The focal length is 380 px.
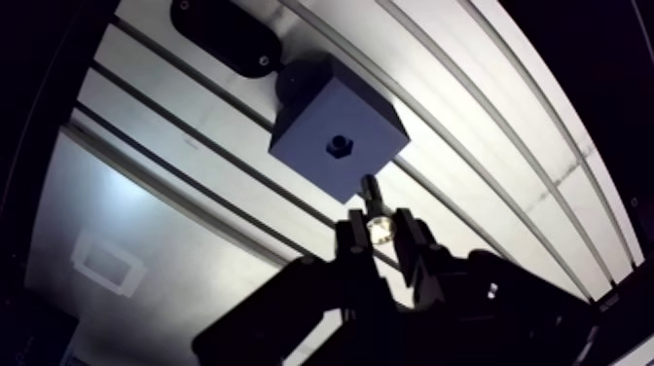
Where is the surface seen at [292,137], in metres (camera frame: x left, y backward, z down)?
(0.014, -0.263, -0.035)

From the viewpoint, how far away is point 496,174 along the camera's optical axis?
14.17 inches

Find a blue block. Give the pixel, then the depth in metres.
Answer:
[336,137], 0.274 metres

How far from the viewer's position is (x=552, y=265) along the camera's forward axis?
442 mm

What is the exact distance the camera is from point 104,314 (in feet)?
1.61

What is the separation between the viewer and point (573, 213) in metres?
0.40

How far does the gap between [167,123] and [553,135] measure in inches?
15.38

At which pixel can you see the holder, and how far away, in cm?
(224, 34), 27.6 cm

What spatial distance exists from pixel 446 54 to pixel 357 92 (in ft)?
0.36

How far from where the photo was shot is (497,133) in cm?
33.5

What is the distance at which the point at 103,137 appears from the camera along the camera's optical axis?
34.0 centimetres

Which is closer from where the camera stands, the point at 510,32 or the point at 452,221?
the point at 510,32

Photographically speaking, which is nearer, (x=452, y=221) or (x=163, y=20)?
(x=163, y=20)

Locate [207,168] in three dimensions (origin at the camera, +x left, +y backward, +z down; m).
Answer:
(0.104, -0.360, -0.018)

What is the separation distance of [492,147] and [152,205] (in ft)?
1.17

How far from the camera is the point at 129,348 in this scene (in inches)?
21.44

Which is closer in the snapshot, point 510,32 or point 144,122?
point 510,32

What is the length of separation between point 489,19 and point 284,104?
7.68 inches

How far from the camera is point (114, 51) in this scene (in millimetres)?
290
